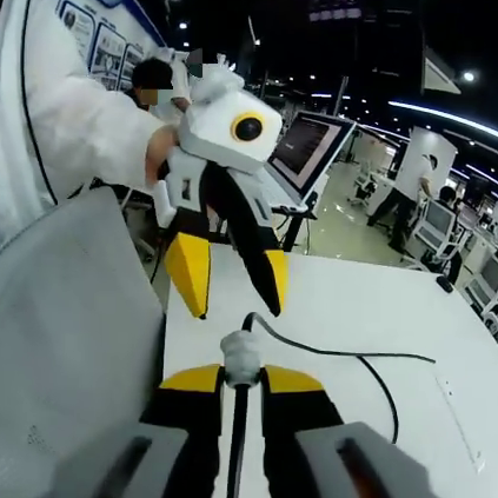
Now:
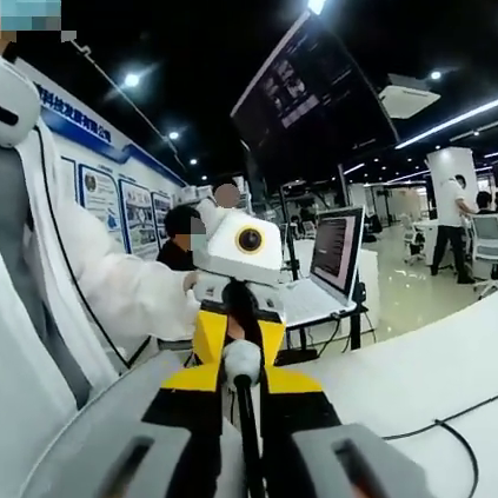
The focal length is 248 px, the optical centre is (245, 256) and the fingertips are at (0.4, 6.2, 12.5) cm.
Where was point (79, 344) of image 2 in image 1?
out of view
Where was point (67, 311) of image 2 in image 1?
[0, 130]
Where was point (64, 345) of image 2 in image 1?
out of view
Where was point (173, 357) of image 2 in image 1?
[110, 194]
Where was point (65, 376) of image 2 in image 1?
out of view
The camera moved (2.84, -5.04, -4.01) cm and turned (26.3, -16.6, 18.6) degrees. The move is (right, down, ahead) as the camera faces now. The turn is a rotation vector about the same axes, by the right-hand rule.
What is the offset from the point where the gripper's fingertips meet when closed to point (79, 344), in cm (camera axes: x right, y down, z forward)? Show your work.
In image 1: out of view, so can't triangulate
Depth ≈ 23.4 cm
Right of the camera ≈ -19.8 cm
Down from the camera ≈ 10.4 cm
From the fingertips = (right, down, depth) - fingertips = (-19.8, 10.4, 23.4) - (0.4, 6.2, 12.5) = (-20.2, 4.2, 10.9) cm
If I closed now, would that point be between the fingertips? no
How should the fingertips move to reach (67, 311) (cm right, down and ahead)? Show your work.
In image 1: (0, 130)
Lens distortion: too large to triangulate
Depth ≈ 23.6 cm
Right of the camera ≈ -21.3 cm
Down from the camera ≈ 6.5 cm
From the fingertips = (right, down, depth) - fingertips = (-21.3, 6.5, 23.6) - (0.4, 6.2, 12.5) = (-21.7, 0.3, 11.1) cm
If I closed now, would that point be between the fingertips? no
